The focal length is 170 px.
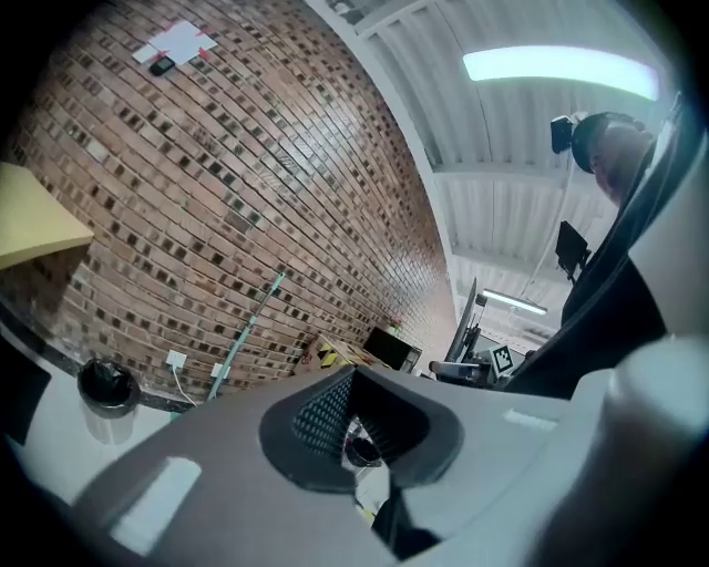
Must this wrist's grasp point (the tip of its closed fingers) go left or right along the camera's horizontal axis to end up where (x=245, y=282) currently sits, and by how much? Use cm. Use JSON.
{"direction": "left", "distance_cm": 52.9}

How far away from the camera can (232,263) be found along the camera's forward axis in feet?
2.13

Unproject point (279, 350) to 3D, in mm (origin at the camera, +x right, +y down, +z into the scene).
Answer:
(-462, 417, 932)

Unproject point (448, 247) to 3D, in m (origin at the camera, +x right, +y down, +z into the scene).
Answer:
(1.469, -0.558, 2.417)

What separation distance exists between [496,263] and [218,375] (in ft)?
11.47

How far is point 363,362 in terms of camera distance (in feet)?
3.32

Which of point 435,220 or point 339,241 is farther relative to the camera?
point 435,220

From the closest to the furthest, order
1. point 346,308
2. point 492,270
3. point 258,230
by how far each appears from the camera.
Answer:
point 258,230, point 346,308, point 492,270

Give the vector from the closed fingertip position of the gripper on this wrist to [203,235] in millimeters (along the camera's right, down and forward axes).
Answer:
(-633, -249, 425)

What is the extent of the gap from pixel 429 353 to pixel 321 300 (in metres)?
3.56

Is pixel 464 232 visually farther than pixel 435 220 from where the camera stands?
Yes

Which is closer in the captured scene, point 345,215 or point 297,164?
point 297,164

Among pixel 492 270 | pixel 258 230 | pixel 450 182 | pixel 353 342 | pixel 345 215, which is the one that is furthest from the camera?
pixel 492 270

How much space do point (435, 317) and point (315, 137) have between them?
10.500ft

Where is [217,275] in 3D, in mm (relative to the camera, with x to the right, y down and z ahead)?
(-606, -33, 615)

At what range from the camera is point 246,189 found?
0.60 metres

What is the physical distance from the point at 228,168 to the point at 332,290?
2.859 feet

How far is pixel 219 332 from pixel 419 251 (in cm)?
186.1

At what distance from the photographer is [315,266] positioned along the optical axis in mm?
953

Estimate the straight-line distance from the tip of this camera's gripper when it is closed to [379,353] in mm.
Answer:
1450

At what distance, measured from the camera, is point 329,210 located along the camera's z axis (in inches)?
35.90

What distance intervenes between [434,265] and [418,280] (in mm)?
483

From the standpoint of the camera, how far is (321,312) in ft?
3.55

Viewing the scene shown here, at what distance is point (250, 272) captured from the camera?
2.358 ft

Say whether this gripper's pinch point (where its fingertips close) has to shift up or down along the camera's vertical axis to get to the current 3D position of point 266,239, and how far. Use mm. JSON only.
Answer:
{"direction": "up", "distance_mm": 258}

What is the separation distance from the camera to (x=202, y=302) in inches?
23.22

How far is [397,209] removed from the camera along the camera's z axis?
1313 millimetres
